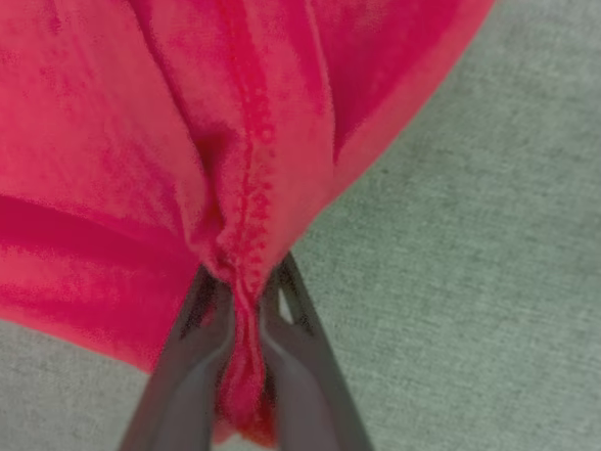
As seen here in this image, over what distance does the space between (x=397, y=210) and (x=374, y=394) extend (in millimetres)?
51

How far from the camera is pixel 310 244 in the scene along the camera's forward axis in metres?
0.121

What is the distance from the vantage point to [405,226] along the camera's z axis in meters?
0.118

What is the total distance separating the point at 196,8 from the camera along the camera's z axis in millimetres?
98

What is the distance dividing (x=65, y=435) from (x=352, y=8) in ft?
0.507

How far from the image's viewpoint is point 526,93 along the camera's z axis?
0.107 meters

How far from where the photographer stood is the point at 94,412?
0.502 ft

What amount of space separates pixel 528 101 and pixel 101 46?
3.48 inches

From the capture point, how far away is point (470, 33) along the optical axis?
0.101 meters

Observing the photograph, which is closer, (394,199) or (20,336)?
(394,199)

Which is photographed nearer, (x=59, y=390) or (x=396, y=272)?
(x=396, y=272)

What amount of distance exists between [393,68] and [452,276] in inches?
1.95

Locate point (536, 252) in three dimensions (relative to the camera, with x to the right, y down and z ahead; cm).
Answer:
(5.1, 0.6, 11.8)

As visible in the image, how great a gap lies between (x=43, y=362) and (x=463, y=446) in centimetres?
12.2

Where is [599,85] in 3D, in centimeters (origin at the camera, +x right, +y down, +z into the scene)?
(5.8, -2.8, 10.5)

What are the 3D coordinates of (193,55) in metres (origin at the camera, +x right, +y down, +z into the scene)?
(-0.021, -0.034, 0.099)

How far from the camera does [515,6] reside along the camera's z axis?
0.102 meters

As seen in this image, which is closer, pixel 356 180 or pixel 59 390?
pixel 356 180

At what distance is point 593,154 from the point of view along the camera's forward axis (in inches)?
4.31

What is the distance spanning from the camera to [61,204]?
0.121 meters
